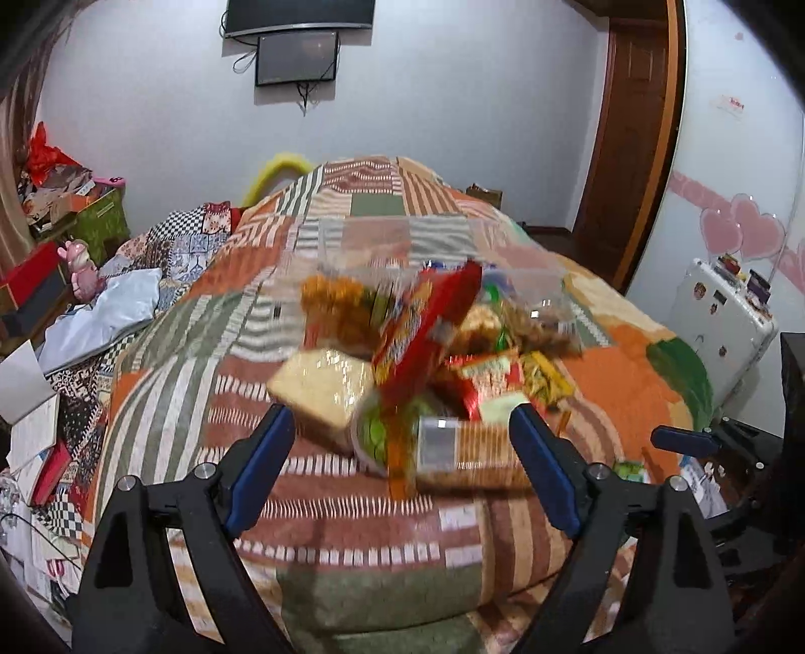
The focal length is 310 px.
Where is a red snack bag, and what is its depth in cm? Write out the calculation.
Position in the image: (415, 341)
Edges: (380, 396), (461, 267)
Apparent size = √((461 - 380)² + (396 - 267)²) = 152 px
Actual size ≈ 8.0 cm
Depth = focal length · actual size / apparent size = 310 · 8.0 / 152 = 16.3 cm
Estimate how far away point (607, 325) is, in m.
0.330
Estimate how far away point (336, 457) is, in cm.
19.4
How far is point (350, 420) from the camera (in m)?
0.183
